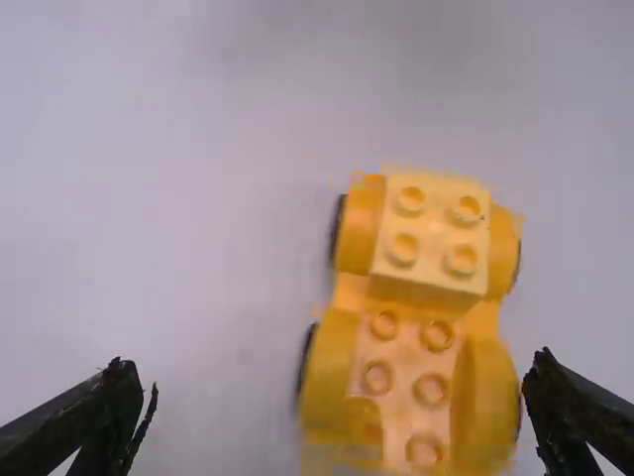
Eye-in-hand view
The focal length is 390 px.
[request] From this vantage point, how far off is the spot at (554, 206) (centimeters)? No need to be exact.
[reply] 16 cm
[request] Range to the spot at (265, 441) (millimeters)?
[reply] 123 mm
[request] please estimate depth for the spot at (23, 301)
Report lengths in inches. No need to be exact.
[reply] 6 in
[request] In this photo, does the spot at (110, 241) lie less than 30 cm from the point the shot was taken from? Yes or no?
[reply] yes
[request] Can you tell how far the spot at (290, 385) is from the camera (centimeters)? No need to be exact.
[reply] 13 cm
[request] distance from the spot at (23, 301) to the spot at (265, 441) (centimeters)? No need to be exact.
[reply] 11 cm
